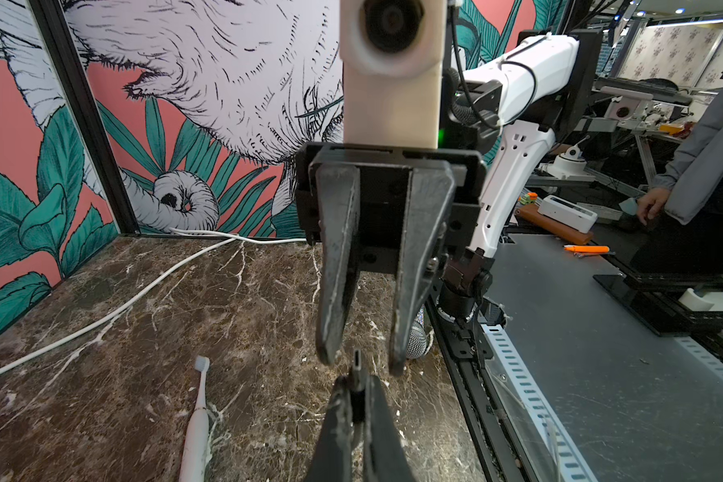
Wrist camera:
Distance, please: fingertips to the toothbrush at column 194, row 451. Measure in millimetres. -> 340
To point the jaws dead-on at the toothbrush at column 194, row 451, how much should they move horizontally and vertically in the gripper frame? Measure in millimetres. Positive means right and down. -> [-189, 260]
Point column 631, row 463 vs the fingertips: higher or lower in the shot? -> lower
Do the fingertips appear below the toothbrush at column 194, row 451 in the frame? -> no
